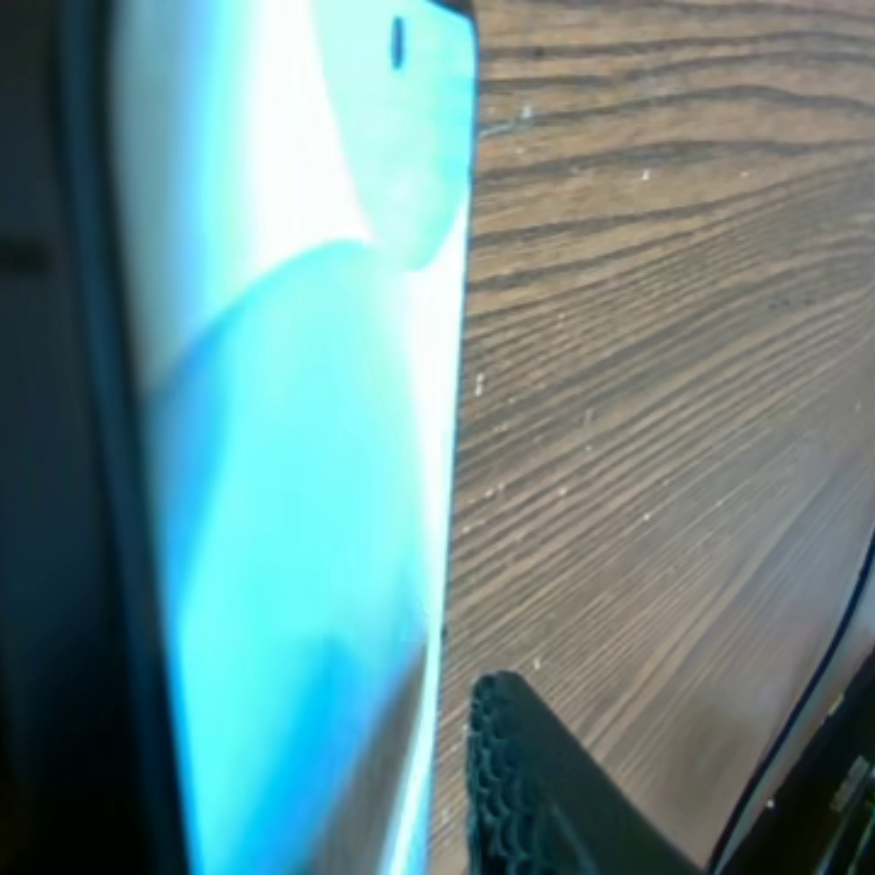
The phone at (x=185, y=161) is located 7 cm from the end effector's fingertips.
